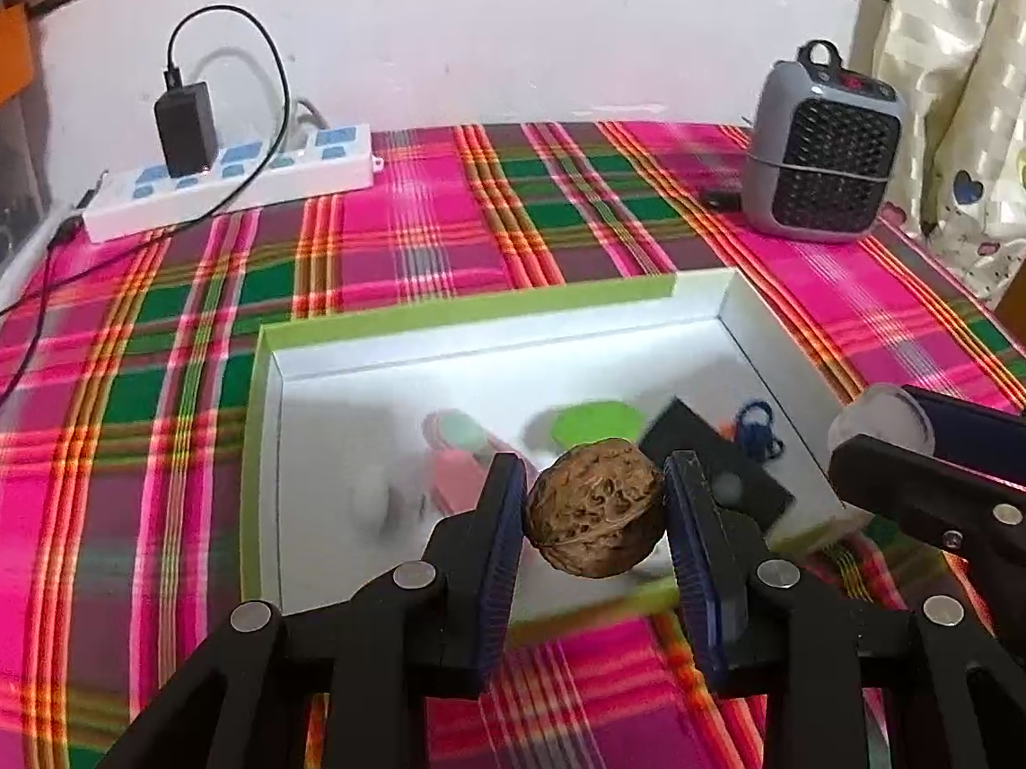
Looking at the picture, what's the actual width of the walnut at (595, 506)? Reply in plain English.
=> 0.030 metres wide.
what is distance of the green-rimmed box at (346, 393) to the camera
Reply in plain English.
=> Somewhere near 0.238 metres.
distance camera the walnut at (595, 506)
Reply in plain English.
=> Roughly 0.105 metres from the viewpoint.
